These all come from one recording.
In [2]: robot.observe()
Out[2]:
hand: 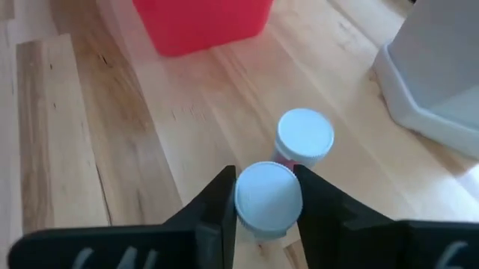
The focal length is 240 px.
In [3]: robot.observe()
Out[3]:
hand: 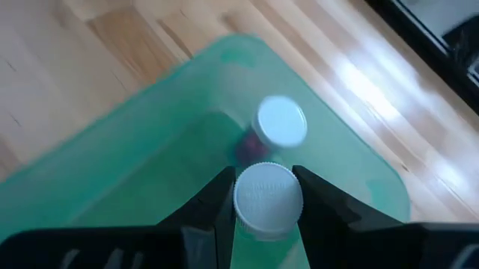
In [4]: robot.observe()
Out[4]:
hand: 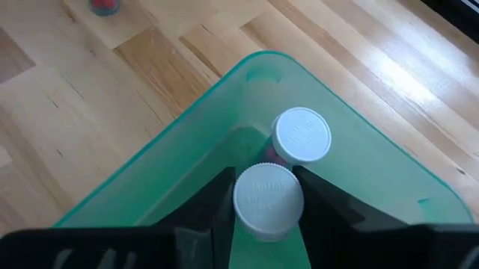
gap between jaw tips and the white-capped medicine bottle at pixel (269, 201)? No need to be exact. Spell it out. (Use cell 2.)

two centimetres

